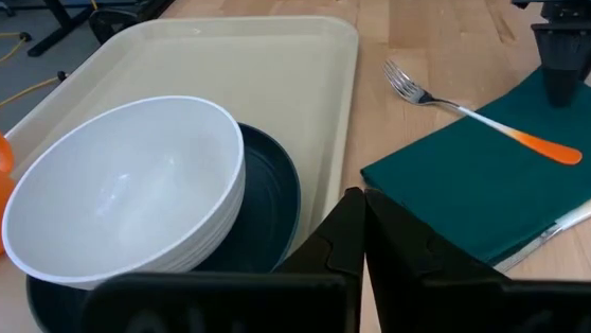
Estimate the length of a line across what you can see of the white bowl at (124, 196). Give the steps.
True size ≈ 14.0 cm
Edges: (3, 222), (243, 162)
Size in pixels = sqrt((243 - 3)^2 + (222 - 162)^2) = 247 px
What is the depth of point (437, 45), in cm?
43.6
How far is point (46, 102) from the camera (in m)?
0.371
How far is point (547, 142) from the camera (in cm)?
30.8
